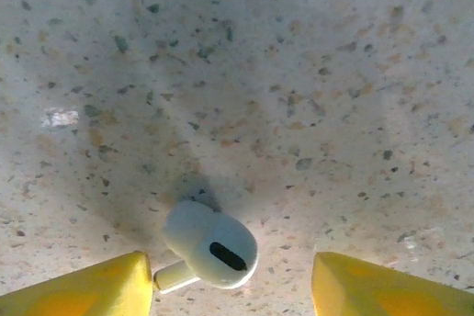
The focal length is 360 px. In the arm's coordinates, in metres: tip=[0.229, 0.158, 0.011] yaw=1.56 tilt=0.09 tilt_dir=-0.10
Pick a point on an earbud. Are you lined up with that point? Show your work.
Earbud: at (216, 246)
Where the gripper would land: (231, 259)
Offset right in the picture ≈ -0.003 m
Offset up in the picture ≈ 0.016 m
Picture right, in the arm's axes = (cos(yaw), sin(yaw)) = (cos(1.56), sin(1.56)) = (0.011, 1.000)
Picture up, in the arm's axes = (-sin(yaw), cos(yaw)) = (-1.000, 0.011)
Move = offset right × picture right + offset up × picture up = -0.003 × (0.011, 1.000) + 0.016 × (-1.000, 0.011) = (-0.016, -0.003) m
Goal = tip + move = (0.229, 0.158) + (-0.016, -0.003) = (0.213, 0.155) m
Distance to move = √((-0.016)² + (-0.003)²) = 0.016 m
Lined up (within 0.02 m)? 0.016 < 0.02, so yes
